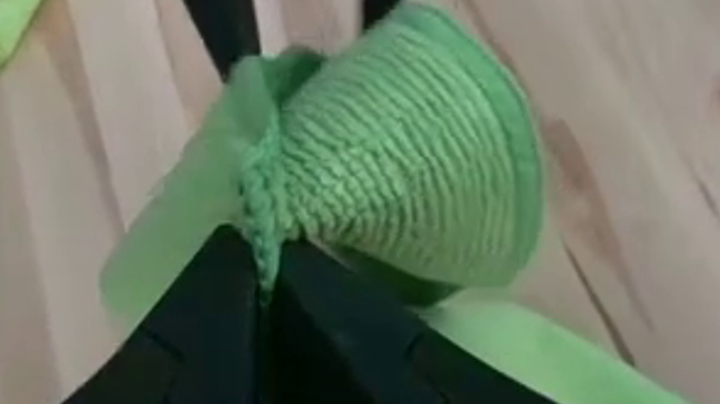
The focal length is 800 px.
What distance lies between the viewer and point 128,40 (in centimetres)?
39.4

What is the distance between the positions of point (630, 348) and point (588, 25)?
136 mm

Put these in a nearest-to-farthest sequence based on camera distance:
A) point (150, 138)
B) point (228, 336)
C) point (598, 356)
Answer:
point (228, 336) → point (598, 356) → point (150, 138)

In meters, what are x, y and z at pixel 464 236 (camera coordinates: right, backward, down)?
(0.016, -0.133, 0.005)

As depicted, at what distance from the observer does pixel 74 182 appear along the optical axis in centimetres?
37.4

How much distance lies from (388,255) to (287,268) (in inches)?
1.39

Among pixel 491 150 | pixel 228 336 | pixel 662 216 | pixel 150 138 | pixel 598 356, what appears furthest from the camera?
pixel 150 138

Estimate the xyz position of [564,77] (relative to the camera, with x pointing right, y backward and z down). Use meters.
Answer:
(0.085, -0.359, -0.054)

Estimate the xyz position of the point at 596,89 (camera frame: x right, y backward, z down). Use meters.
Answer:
(0.096, -0.356, -0.048)

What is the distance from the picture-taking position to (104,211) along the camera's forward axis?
1.207ft

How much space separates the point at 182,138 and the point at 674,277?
0.696 feet

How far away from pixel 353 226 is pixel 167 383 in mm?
57

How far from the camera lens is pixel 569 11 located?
367 millimetres

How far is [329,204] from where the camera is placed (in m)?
0.114

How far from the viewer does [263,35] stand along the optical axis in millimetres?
384

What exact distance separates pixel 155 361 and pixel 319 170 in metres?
0.052

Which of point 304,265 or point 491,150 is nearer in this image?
point 304,265

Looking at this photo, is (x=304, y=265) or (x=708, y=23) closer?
(x=304, y=265)

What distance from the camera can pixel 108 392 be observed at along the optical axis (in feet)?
0.201

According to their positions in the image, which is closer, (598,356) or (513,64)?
(598,356)

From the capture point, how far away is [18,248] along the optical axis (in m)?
0.368

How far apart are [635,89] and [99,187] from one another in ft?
0.791

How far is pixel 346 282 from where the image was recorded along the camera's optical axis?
3.48 inches
